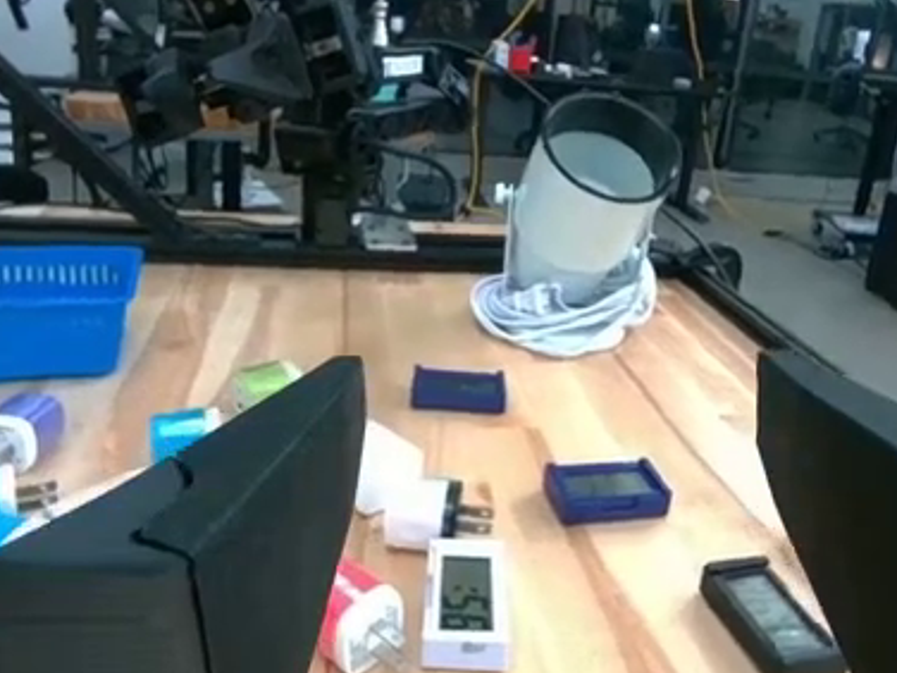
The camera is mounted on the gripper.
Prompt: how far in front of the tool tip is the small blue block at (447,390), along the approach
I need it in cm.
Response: 35.2 cm along the approach axis.

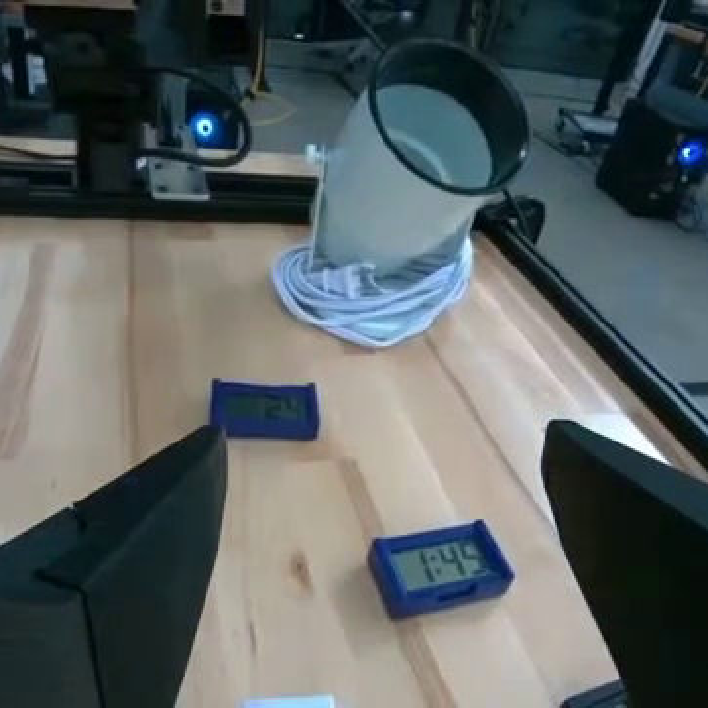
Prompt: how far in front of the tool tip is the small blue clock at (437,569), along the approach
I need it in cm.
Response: 15.1 cm along the approach axis.

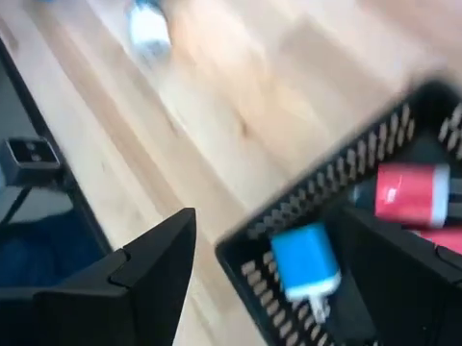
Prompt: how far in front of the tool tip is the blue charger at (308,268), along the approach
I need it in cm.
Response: 6.1 cm along the approach axis.

